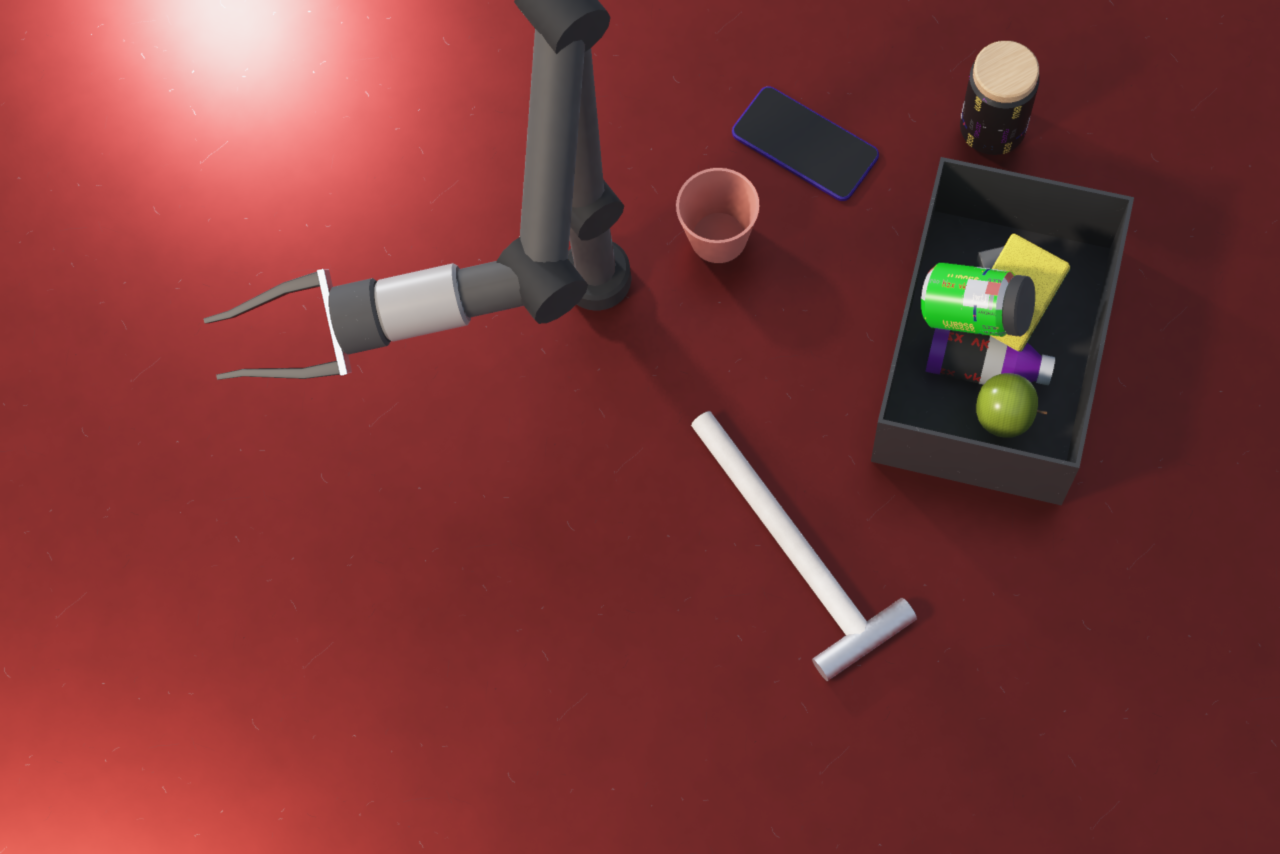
i need the depth for the jar at (x=978, y=300)
No need to be exact. About 2.0 m.
i need the depth for the phone at (x=805, y=143)
No need to be exact. About 2.2 m.
i need the depth for the surface at (x=128, y=719)
No need to be exact. About 2.1 m.
